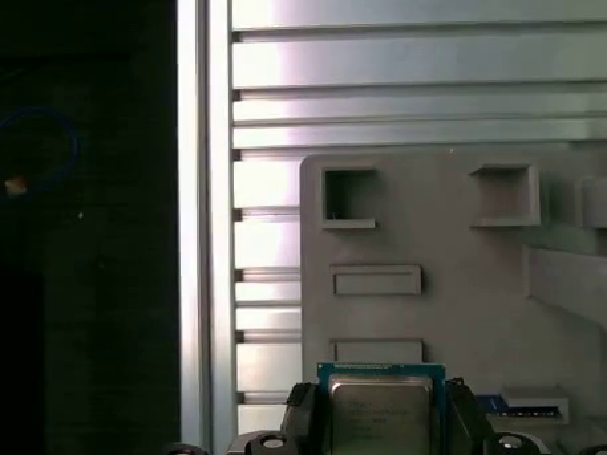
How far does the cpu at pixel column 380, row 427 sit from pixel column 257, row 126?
24.5 centimetres
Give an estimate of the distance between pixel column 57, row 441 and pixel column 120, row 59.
88.9 centimetres
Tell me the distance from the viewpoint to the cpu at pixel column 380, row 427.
14.6 centimetres
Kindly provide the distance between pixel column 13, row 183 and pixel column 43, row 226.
12.3 centimetres
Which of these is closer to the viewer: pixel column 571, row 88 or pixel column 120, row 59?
Pixel column 571, row 88
